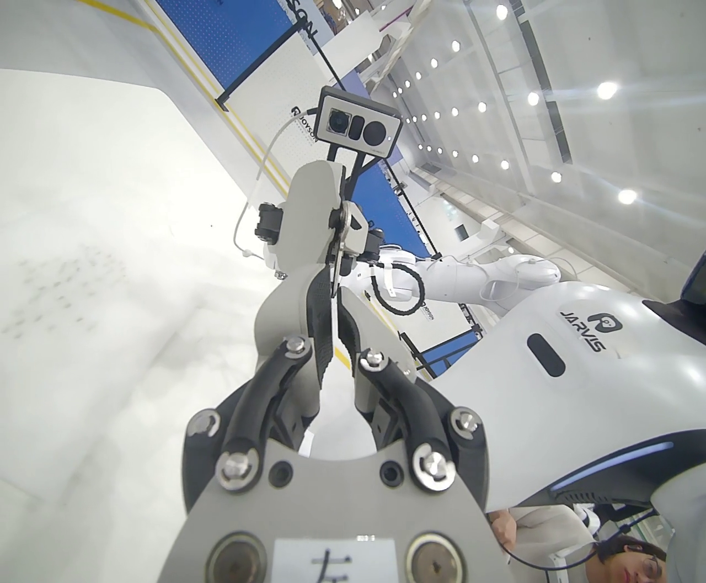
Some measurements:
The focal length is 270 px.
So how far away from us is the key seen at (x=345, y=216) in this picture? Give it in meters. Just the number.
0.118
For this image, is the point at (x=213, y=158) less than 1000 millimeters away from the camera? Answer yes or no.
Yes.
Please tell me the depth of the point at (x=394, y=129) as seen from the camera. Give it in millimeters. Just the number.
205
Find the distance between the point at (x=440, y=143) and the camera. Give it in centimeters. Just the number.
709.0
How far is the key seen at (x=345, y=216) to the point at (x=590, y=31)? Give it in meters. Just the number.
5.558
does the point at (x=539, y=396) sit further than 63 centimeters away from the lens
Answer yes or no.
No.
